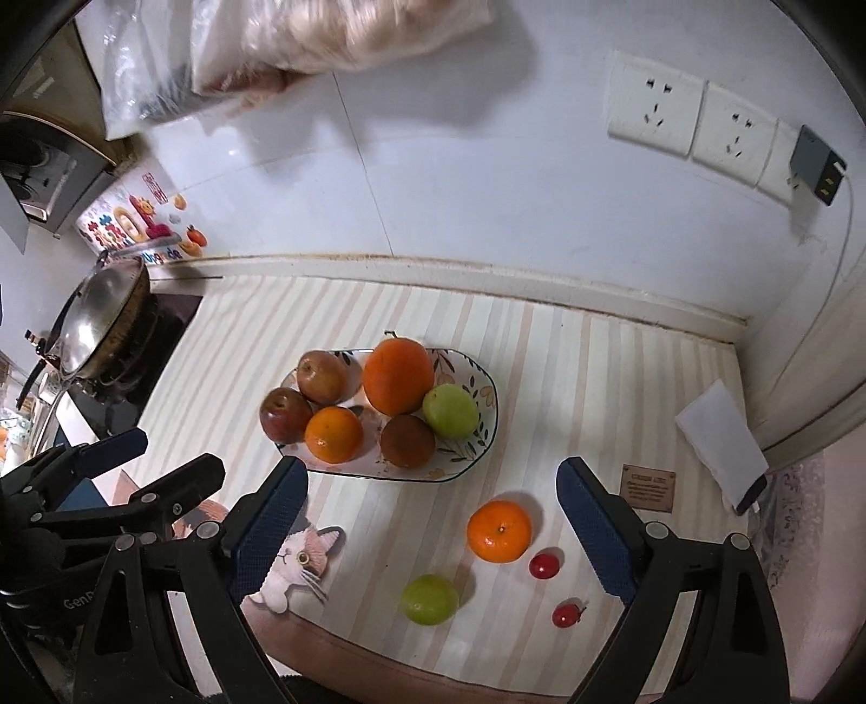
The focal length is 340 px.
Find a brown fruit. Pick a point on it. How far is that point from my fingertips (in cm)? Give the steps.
Where the fingertips would meet: at (433, 460), depth ≈ 12.9 cm
Brown fruit: at (407, 441), depth ≈ 32.2 cm
Forward = object depth - fingertip depth = 32.2 - 12.9 = 19.3 cm
Right of the fingertips ≈ -2.4 cm
Down from the fingertips ≈ 3.5 cm
Distance = √(forward² + right² + down²) = √(19.3² + (-2.4)² + 3.5²) = 19.8 cm
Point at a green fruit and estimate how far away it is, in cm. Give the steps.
Location: (449, 406)
Opposite edges: (439, 385), (462, 438)
Size in the image = √((462 - 439)² + (438 - 385)²) = 58 px
Real size ≈ 5.7 cm
Distance = focal length · real size / size in the image = 340 · 5.7 / 58 = 33.4 cm
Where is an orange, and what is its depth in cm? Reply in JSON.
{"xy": [500, 526], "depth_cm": 27.5}
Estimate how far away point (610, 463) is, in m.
0.325
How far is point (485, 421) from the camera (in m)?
0.355
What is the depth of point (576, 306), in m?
0.432
